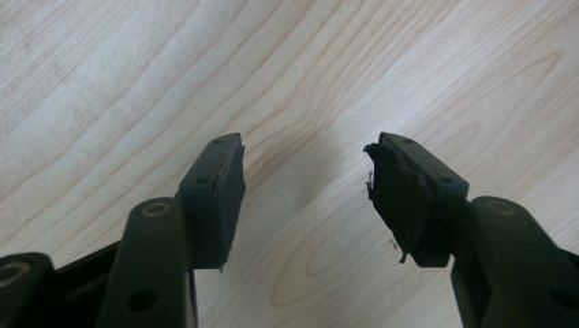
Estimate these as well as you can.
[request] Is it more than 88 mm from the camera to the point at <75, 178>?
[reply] yep
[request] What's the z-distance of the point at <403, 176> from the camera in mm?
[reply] about 88 mm
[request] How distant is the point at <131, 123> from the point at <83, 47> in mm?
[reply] about 35 mm
